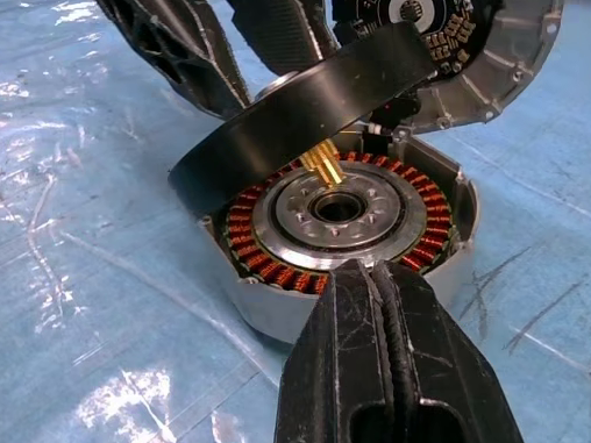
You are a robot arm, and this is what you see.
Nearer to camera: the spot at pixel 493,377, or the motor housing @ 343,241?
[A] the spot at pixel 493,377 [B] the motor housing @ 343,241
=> A
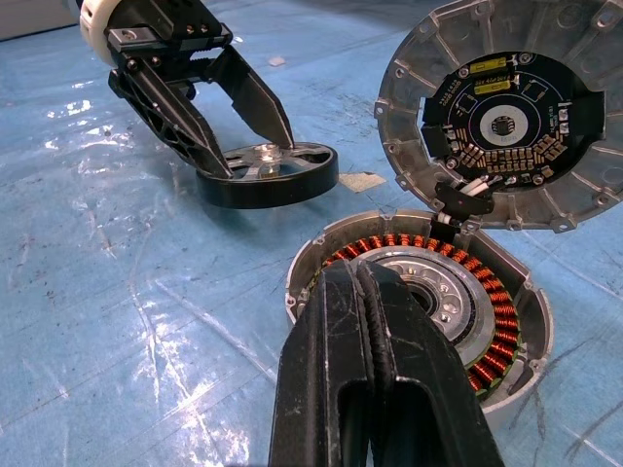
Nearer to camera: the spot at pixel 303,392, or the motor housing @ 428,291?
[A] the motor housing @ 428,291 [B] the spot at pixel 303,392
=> B
